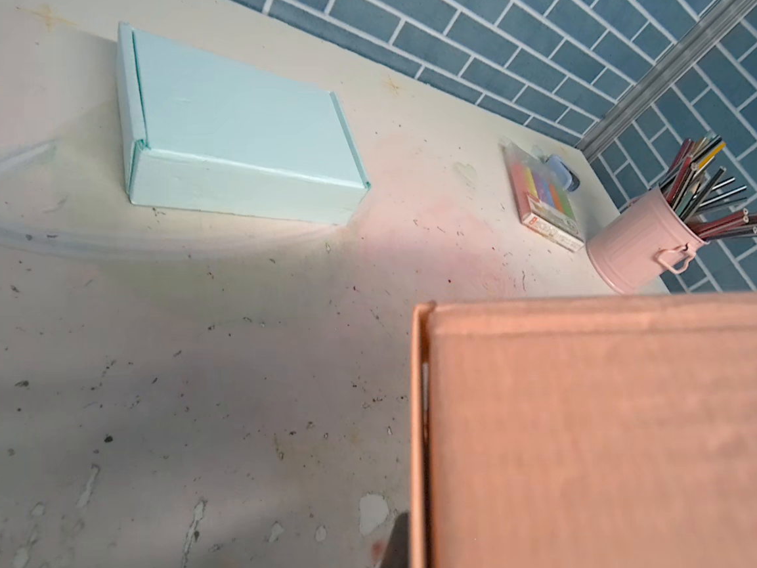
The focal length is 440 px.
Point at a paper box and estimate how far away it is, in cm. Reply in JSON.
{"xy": [236, 138], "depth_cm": 28.5}
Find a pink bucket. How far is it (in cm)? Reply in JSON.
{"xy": [648, 245], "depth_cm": 55.5}
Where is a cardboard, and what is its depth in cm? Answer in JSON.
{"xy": [753, 461], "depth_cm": 6.1}
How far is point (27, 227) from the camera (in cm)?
22.8
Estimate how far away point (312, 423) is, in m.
0.259
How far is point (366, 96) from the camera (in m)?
0.496
